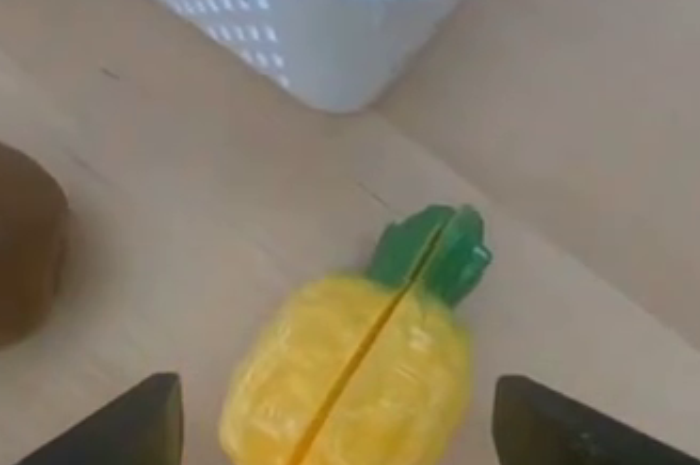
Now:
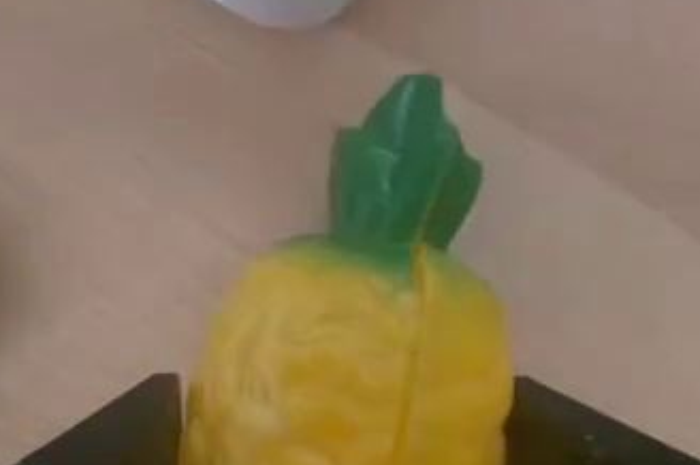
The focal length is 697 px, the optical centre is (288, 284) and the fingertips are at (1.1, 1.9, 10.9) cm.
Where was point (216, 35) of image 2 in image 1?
[280, 109]
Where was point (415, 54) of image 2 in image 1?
[429, 141]
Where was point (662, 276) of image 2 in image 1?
[591, 319]
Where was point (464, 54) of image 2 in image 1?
[463, 144]
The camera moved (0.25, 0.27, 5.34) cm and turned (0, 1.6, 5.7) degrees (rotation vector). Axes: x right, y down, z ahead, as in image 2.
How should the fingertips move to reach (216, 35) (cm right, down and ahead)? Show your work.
Same point in image 1: (280, 109)
Lens distortion: small
Corrected for the turn = (280, 109) rotated by (0, -1.6, -5.7) degrees = (243, 111)
Parallax in y = 111 - 35 = 76 px
Pixels from centre = 111 - 284 = -173 px
Depth = (focal length * move down - pixels from centre * move ahead) / parallax = (697 * 0.27 - (-173) * 5.34) / 76 = (188.19 - (-923.82)) / 76 = 1112.01 / 76 = 14.6 cm
Right of the camera = (x - centre x) * depth / focal length = (216 - 288) * 14.6 / 697 = -1.5 cm
Down from the camera = (y - centre y) * depth / focal length = (35 - 284) * 14.6 / 697 = -5.2 cm
Offset = (right, down, depth) - fingertips = (-1.5, -5.2, 14.6) - (1.1, 1.9, 10.9) = (-2.6, -7.1, 3.7) cm
Between the fingers? no
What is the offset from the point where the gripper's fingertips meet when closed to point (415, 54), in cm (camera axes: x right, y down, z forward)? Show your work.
Same point in image 1: (429, 141)
Lens distortion: small
Corrected for the turn = (429, 141) rotated by (0, -1.6, -5.7) degrees = (394, 129)
Parallax in y = 129 - 54 = 75 px
Pixels from centre = 129 - 284 = -155 px
Depth = (focal length * move down - pixels from centre * move ahead) / parallax = (697 * 0.27 - (-155) * 5.34) / 75 = (188.19 - (-827.7)) / 75 = 1015.89 / 75 = 13.5 cm
Right of the camera = (x - centre x) * depth / focal length = (415 - 288) * 13.5 / 697 = 2.5 cm
Down from the camera = (y - centre y) * depth / focal length = (54 - 284) * 13.5 / 697 = -4.5 cm
Offset = (right, down, depth) - fingertips = (2.5, -4.5, 13.5) - (1.1, 1.9, 10.9) = (1.4, -6.4, 2.6) cm
Between the fingers? no
